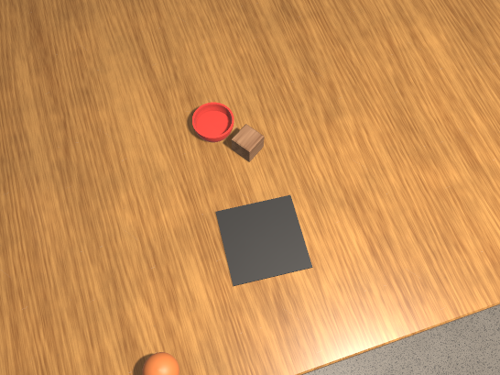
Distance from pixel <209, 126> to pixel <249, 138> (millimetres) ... 70
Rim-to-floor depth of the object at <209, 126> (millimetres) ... 13
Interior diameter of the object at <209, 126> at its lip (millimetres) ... 51
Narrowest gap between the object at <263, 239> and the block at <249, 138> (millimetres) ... 59
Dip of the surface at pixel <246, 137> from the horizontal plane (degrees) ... 0
